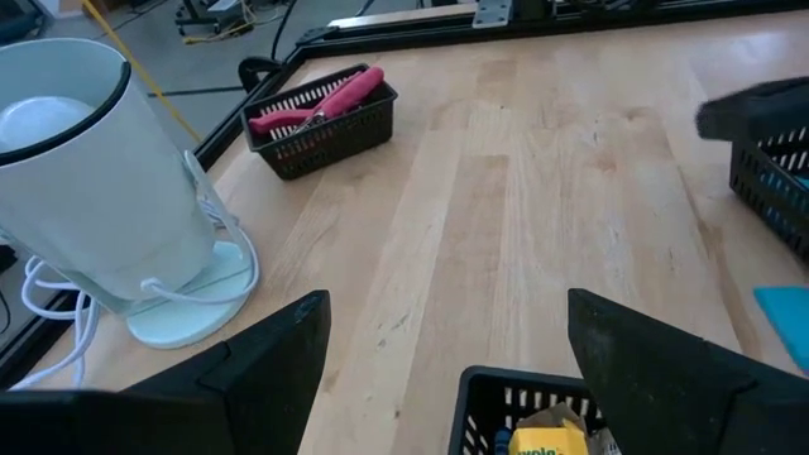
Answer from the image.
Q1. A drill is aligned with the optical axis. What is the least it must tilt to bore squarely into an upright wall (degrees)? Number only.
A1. 42

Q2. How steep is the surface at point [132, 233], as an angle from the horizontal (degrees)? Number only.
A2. 75

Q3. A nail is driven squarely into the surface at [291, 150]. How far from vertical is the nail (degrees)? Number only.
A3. 80

